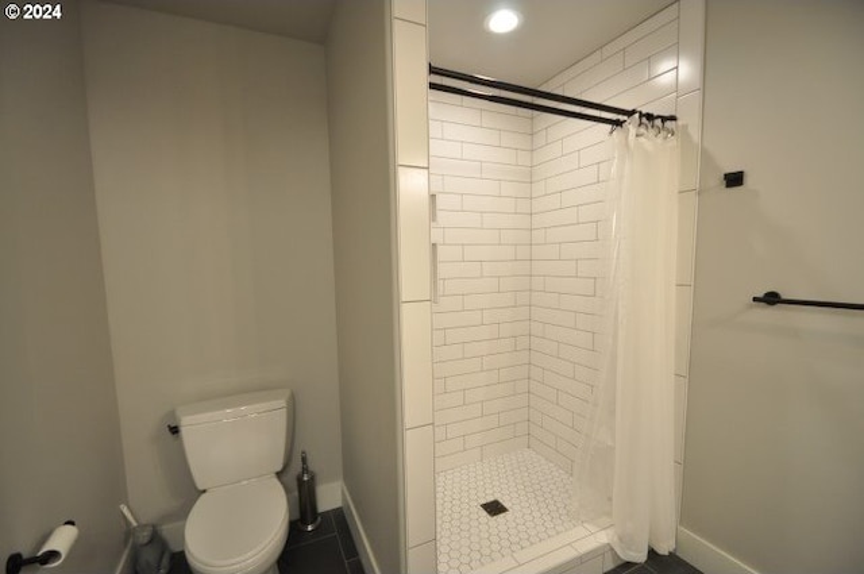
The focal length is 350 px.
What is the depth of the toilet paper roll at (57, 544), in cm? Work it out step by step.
Edge pixels: (73, 524), (44, 567)
Real size ≈ 13.1 cm
Apparent size = √((73 - 44)² + (567 - 524)²) = 52 px
Depth = focal length × real size / apparent size = 350 × 13.1 / 52 = 88.2 cm
